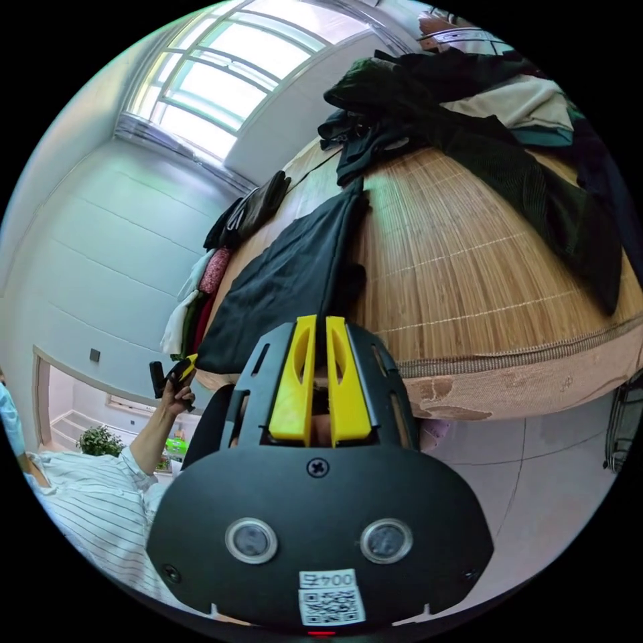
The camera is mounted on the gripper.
From where the picture was taken, point (x=457, y=311) is about 13.5 cm away.
Measured from the camera, point (x=220, y=246) is 100.4 cm away.
Point (x=165, y=349) has a depth from the camera of 84.5 cm.
The vector from point (x=457, y=311) to point (x=276, y=426) has a length of 15.8 cm.
The distance from point (x=435, y=219) to point (x=467, y=342) is 15.1 cm.
Point (x=467, y=342) is at a depth of 12.1 cm.
From where the picture was taken, point (x=276, y=426) is about 6.2 cm away.
